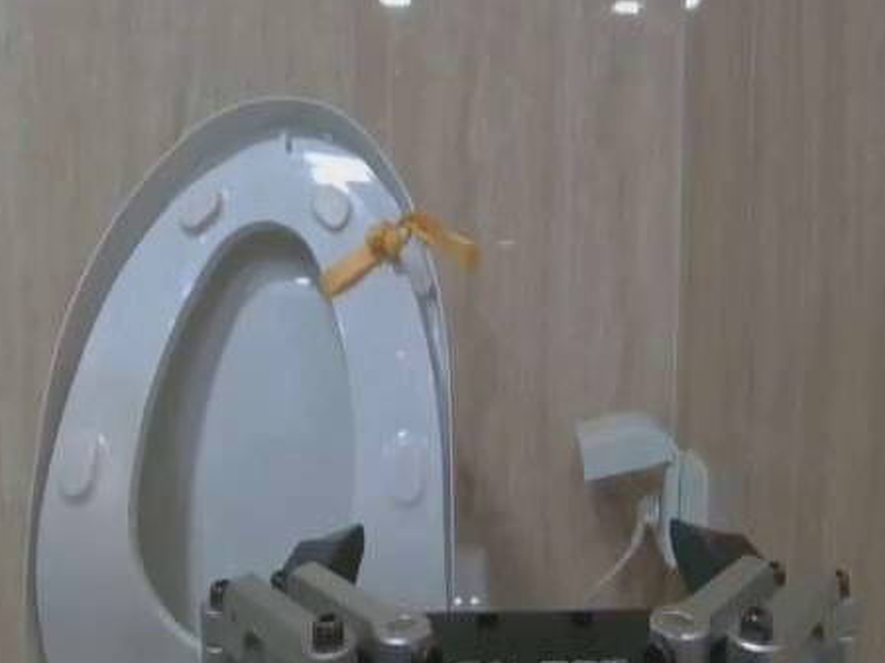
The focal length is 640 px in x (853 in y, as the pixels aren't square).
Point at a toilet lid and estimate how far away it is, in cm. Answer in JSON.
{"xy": [238, 416], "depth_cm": 64.0}
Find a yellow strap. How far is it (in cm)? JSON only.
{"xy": [386, 239], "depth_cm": 60.2}
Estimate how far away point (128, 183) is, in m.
0.90
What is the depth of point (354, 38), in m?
0.90
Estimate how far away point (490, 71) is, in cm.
90.6
